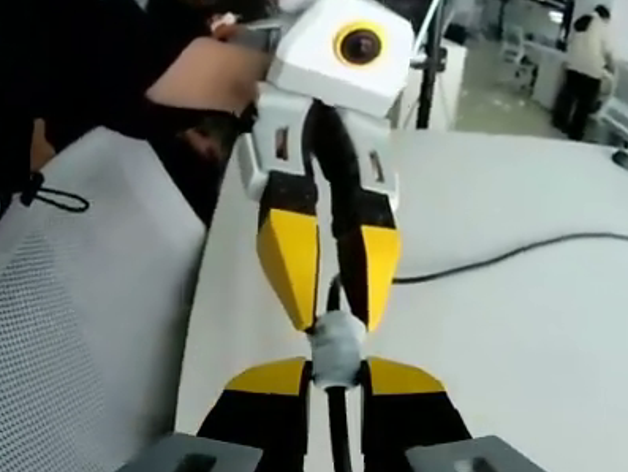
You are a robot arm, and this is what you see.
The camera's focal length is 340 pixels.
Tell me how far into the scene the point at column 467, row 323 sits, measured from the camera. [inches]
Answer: Roughly 11.4 in.
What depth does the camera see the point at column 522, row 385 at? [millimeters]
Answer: The depth is 233 mm.
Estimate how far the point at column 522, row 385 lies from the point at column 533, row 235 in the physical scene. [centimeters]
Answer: Just about 23.0 cm.
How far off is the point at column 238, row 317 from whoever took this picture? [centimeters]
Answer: Around 29.4 cm.
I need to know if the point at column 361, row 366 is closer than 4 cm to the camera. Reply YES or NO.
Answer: NO.
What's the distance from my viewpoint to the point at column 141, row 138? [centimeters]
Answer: About 30.0 cm.
